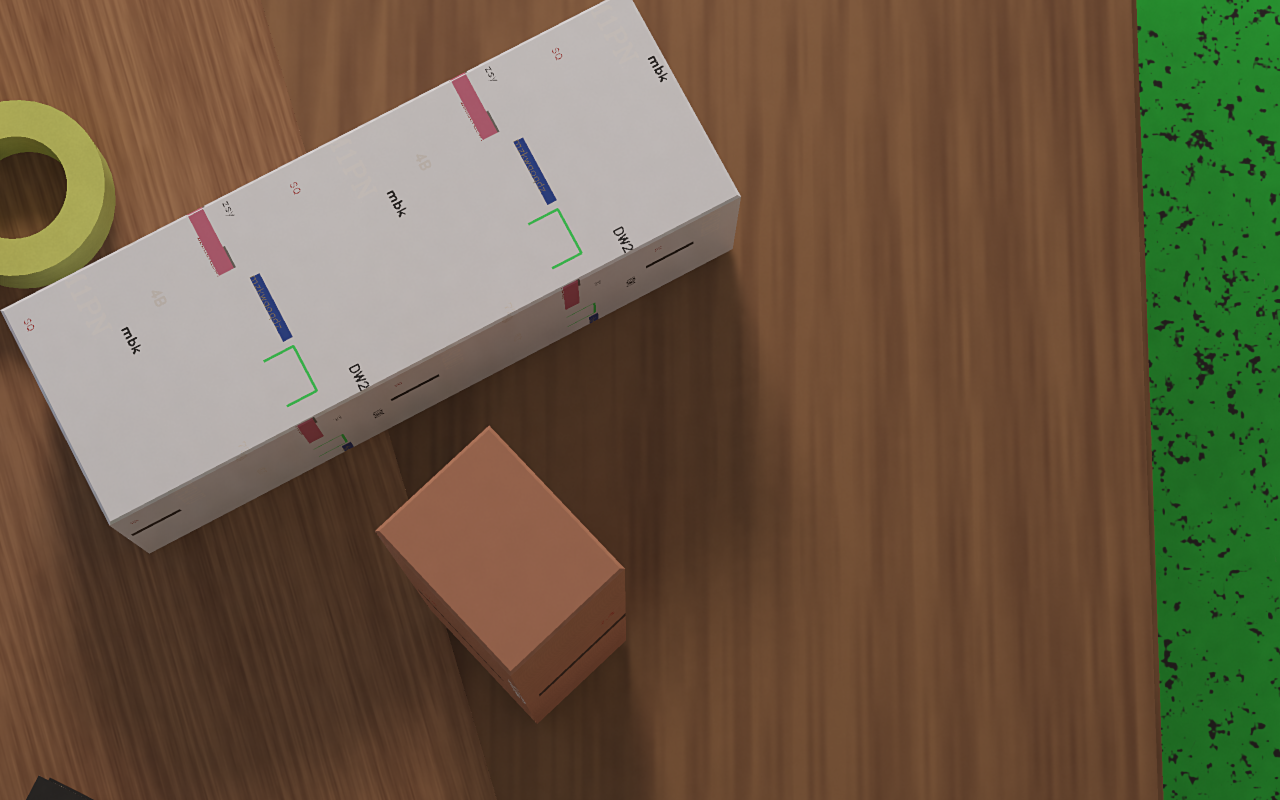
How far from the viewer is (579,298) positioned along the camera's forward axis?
2.806 feet

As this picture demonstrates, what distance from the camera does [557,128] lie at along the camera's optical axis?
2.750ft

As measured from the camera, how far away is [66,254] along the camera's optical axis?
0.88 m

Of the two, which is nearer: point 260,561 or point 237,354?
point 237,354

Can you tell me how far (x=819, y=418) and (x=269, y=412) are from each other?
0.17 metres

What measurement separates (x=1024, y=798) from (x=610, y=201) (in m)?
0.22

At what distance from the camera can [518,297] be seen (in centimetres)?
83.0

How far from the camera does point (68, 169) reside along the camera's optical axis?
2.915 ft

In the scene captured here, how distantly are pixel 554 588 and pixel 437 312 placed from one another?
0.16 m

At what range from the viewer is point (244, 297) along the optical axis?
830mm

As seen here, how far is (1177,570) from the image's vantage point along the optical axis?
1650mm

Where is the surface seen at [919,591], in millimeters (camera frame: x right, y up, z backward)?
(85, -58, -888)

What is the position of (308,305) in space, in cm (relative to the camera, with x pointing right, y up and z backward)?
(-9.4, 2.7, -82.9)

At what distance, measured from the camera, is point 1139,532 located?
89.1cm

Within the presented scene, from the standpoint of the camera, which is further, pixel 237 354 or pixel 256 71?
pixel 256 71

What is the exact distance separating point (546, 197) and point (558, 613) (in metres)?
0.18
